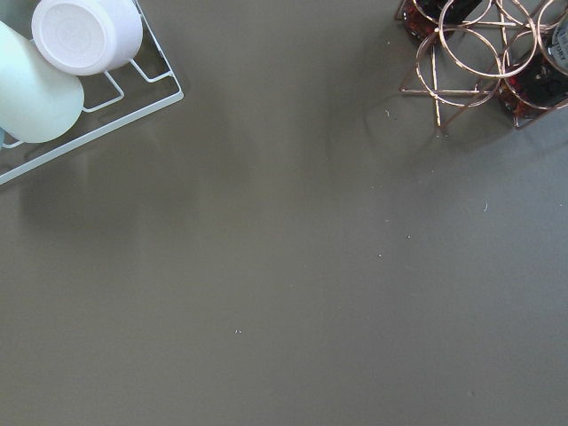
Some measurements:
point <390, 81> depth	18 inches
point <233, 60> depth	18 inches
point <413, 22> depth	18 inches
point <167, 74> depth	17 inches
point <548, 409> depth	16 inches
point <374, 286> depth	17 inches
